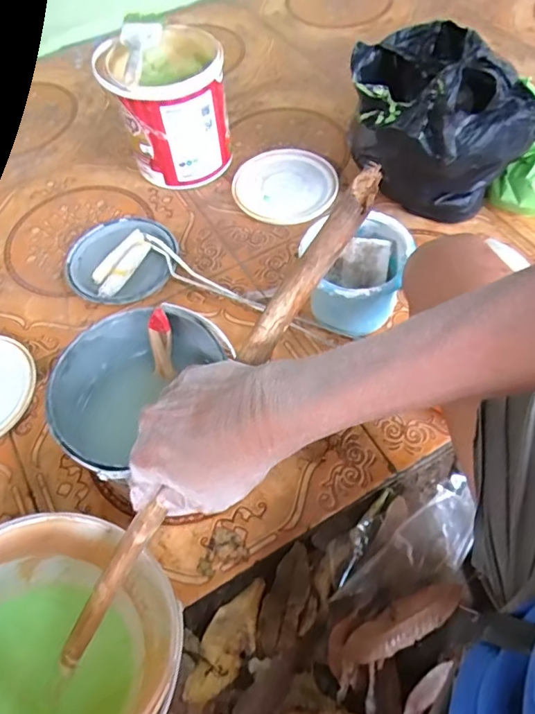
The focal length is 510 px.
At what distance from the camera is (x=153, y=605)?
458 millimetres

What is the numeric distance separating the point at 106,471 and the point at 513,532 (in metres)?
0.344

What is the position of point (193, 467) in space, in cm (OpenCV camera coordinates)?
(-3.9, 5.9, 27.4)

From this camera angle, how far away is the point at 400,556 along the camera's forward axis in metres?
0.583

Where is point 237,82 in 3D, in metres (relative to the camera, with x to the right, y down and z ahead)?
(-0.063, -0.572, 1.068)

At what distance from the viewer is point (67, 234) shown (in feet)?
2.908

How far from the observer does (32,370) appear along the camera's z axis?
0.725 meters

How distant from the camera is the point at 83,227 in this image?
35.03 inches

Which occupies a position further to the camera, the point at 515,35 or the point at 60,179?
the point at 515,35

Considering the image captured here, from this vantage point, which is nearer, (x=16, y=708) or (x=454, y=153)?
(x=16, y=708)

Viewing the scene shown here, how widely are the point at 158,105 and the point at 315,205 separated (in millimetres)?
293

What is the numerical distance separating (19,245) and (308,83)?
67.7 cm

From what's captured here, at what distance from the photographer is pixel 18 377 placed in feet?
2.364

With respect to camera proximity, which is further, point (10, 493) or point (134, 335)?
point (10, 493)

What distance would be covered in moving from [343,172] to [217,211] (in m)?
0.226

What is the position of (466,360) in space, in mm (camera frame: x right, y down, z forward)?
(97, 2, 250)

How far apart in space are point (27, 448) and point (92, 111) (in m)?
0.757

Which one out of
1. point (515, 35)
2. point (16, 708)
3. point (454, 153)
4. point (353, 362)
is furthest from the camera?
point (515, 35)

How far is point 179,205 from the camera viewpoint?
89.6cm

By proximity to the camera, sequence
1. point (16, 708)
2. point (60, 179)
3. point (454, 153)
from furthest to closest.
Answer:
point (60, 179) > point (454, 153) > point (16, 708)

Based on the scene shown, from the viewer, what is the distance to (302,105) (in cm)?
103.5

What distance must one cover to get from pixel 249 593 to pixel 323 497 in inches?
5.51

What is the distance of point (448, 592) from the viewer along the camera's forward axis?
57.2cm
